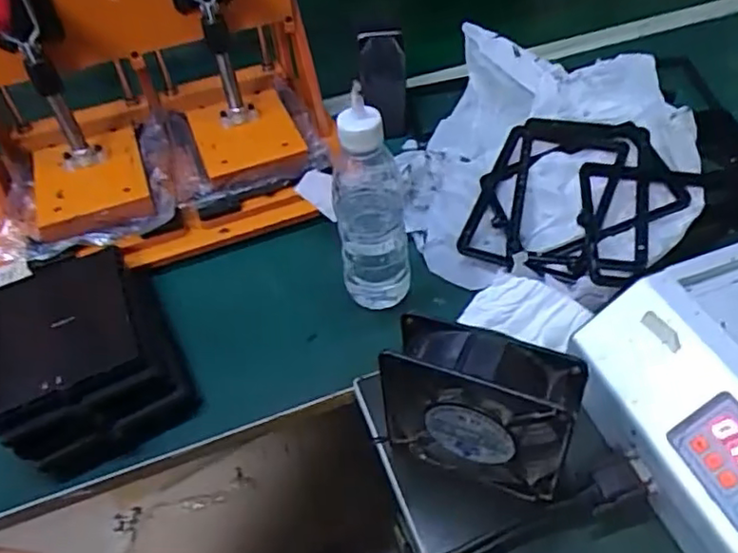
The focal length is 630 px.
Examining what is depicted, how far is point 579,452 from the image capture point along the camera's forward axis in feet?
1.438

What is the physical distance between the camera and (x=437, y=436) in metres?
0.417

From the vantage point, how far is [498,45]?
0.682m

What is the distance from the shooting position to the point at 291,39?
70.6 centimetres

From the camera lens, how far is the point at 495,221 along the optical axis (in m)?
0.601

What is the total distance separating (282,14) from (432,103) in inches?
9.82

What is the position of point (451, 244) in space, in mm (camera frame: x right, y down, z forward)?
(81, -31, 614)

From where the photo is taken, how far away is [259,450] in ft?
4.404

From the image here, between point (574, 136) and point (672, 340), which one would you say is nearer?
point (672, 340)

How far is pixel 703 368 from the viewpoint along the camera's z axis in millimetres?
359

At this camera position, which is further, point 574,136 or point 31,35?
point 574,136

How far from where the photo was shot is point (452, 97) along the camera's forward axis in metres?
0.824

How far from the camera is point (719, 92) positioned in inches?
34.72

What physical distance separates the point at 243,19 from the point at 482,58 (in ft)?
0.864

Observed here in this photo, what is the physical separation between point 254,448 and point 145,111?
820 mm

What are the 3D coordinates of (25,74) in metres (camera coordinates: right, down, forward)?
(-0.309, -0.182, 0.587)

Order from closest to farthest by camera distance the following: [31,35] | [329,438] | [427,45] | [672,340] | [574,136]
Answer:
[672,340]
[31,35]
[574,136]
[427,45]
[329,438]

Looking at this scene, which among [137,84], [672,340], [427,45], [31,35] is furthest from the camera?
[427,45]

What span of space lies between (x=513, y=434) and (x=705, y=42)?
78.7cm

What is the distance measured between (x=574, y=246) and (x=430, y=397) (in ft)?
0.813

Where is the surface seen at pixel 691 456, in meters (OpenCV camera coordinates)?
(0.180, 0.100, 0.343)

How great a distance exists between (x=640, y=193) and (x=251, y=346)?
381 mm

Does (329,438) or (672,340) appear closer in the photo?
(672,340)
